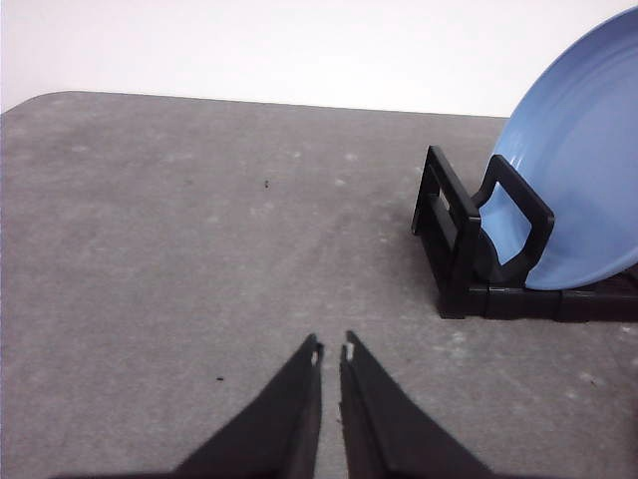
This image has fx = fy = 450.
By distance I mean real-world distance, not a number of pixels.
### Distance between the point at (x=51, y=279) and the point at (x=65, y=100) please
Answer in a sentence.
The straight-line distance between the point at (x=51, y=279) and the point at (x=65, y=100) is 43.0 centimetres.

### How far is the point at (x=35, y=102) located from the point at (x=459, y=205)? Answer in a sentence.
The distance separating the point at (x=35, y=102) and the point at (x=459, y=205) is roughly 61.4 centimetres.

### checking depth order, the point at (x=35, y=102) or the point at (x=459, y=205) nearer the camera? Answer in a sentence.
The nearer to the camera, of the point at (x=35, y=102) and the point at (x=459, y=205), is the point at (x=459, y=205).

### The point at (x=51, y=279) nearer to the lens than the point at (x=205, y=365)? Return a boolean.
False

### What distance is the point at (x=464, y=281) from the camera at? Answer in a sentence.
The depth of the point at (x=464, y=281) is 29.9 centimetres.

### At what distance from the camera does the point at (x=619, y=434) appear? Answer in a sentence.
From the lens, the point at (x=619, y=434) is about 24.3 centimetres away.

